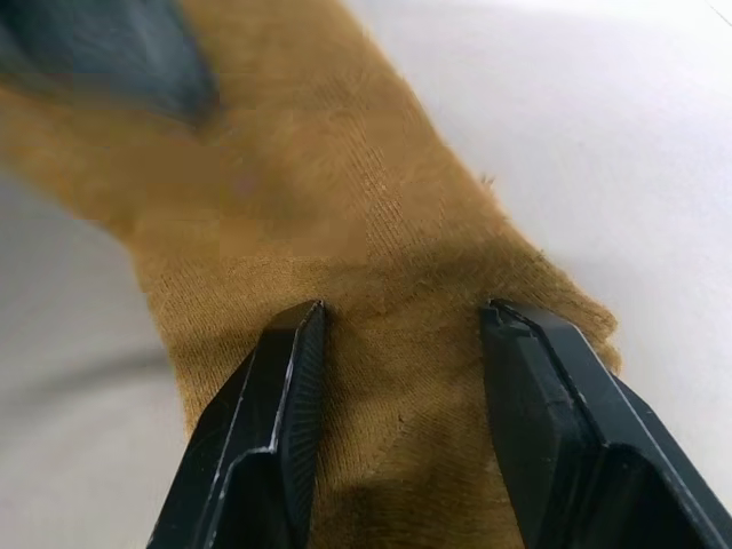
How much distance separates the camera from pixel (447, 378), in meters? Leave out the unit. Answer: 0.092
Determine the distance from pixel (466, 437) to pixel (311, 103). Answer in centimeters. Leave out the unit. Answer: 8.5
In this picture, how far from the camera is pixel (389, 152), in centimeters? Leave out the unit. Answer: 10.7
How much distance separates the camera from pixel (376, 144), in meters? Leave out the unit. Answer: 0.108
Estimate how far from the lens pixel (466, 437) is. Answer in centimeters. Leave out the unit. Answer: 8.6
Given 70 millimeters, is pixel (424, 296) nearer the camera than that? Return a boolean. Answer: false
